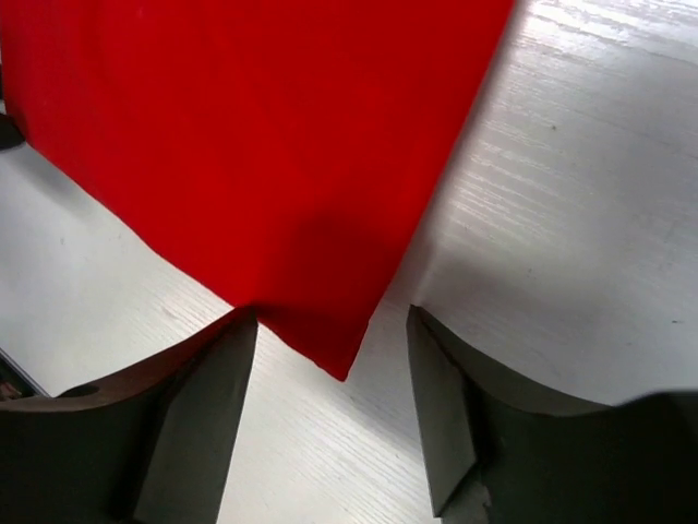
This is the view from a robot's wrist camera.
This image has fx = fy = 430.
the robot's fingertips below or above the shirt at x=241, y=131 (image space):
below
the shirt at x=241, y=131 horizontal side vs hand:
left
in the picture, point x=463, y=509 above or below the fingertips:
below
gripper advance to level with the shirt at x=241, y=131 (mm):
52
